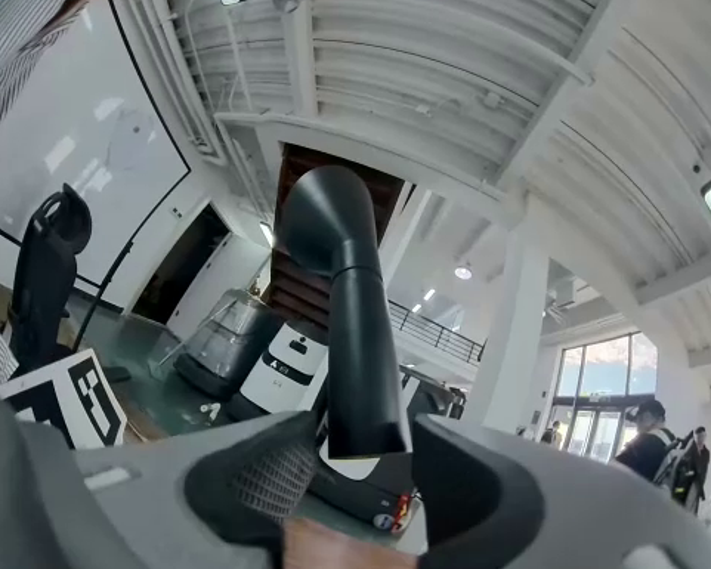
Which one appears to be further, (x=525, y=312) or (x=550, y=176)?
(x=550, y=176)

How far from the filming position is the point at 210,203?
3.072 metres

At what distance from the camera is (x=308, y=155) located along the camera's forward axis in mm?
2105

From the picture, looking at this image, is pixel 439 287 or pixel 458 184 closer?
pixel 458 184

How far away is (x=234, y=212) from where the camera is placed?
356.4 cm

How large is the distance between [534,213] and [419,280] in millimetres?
5172

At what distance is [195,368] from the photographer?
1.810 m

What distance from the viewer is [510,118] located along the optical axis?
1.110 m

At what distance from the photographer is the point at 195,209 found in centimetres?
283.5

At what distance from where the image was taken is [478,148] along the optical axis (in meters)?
1.437

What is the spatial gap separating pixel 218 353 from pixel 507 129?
3.040 meters

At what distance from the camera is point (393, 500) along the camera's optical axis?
3.346 feet

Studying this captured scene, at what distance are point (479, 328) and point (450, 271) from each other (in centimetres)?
220.6

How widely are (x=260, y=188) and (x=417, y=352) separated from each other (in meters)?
5.892

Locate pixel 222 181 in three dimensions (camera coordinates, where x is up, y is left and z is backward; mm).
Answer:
(1625, 2048, -3059)

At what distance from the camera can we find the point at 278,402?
1.659m

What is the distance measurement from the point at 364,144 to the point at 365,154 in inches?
3.52

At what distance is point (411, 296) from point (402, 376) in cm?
537.4

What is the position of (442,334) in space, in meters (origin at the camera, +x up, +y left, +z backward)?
(-1.603, -2.821, -6.788)

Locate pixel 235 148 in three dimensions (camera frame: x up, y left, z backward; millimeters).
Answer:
(1575, 1367, -2218)

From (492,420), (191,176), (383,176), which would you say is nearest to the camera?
(492,420)

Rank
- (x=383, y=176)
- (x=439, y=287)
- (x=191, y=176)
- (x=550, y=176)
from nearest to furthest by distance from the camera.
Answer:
1. (x=550, y=176)
2. (x=383, y=176)
3. (x=191, y=176)
4. (x=439, y=287)
